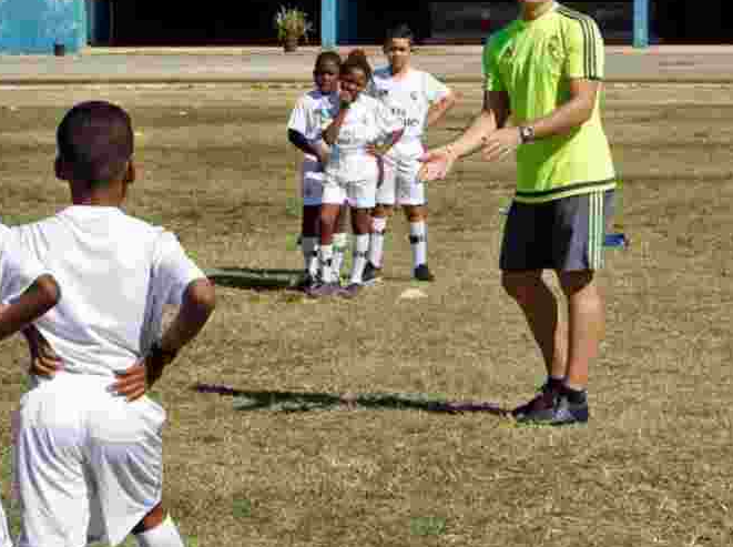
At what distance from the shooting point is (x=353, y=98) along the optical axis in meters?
14.7

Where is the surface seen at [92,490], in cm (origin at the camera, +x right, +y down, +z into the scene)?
(-78, 62, 556)

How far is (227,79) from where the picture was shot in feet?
158

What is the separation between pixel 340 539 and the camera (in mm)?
7984

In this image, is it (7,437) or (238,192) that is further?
(238,192)

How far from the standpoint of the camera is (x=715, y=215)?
20.5m

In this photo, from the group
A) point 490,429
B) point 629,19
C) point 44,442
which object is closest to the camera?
point 44,442

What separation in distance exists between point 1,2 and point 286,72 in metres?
17.9

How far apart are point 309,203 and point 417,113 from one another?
1200 mm

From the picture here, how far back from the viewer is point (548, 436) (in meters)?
9.82

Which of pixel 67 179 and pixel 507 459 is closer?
pixel 67 179

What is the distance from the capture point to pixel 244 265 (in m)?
17.0

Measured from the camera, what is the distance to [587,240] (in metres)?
9.86

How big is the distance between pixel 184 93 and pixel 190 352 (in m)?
30.7

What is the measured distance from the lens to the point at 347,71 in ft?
48.6

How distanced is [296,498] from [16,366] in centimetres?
393

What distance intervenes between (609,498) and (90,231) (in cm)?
377

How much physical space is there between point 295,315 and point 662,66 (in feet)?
136

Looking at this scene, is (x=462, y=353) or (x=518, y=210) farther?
(x=462, y=353)

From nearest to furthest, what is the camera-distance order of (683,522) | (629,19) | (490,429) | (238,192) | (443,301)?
(683,522), (490,429), (443,301), (238,192), (629,19)

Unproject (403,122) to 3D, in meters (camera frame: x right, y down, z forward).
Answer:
(0.29, -1.19, 15.45)

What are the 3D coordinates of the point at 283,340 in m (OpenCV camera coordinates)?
(-0.56, 0.44, 13.09)

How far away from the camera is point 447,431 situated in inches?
394
